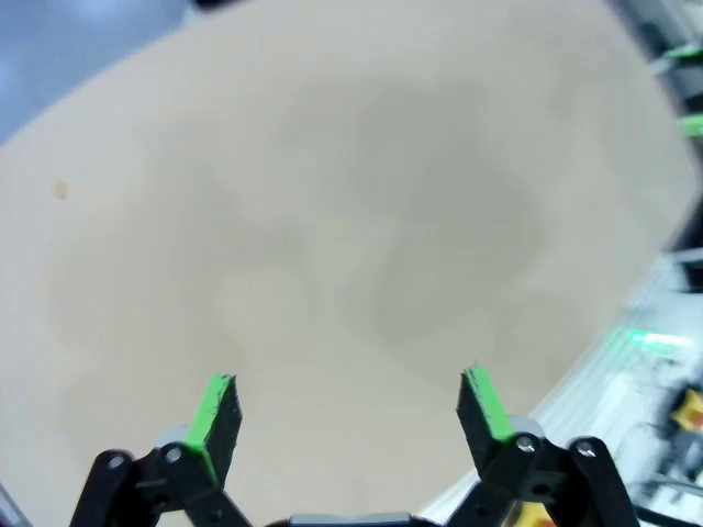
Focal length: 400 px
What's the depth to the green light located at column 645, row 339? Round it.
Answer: 0.65m.
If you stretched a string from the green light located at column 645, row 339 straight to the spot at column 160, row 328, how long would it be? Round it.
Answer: 0.84m.
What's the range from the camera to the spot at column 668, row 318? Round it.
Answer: 0.61m.
